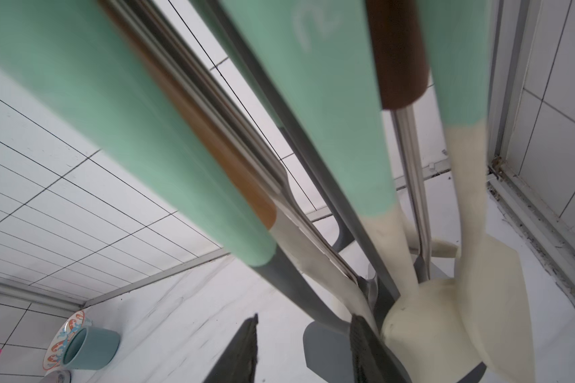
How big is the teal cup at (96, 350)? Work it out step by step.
Real span ~ 9.9 cm
Edge pixels: (68, 345), (114, 354)
Span in pixels = sqrt((114 - 68)**2 + (354 - 345)**2) = 47 px
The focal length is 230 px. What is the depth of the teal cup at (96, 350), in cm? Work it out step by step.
Distance = focal length * real span / span in pixels = 230 * 9.9 / 47 = 48.4 cm
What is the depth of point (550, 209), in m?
0.322
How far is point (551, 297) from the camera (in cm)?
24.4
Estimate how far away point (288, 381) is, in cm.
31.9
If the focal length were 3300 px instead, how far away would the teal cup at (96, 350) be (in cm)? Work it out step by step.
Distance = focal length * real span / span in pixels = 3300 * 9.9 / 47 = 695.1 cm
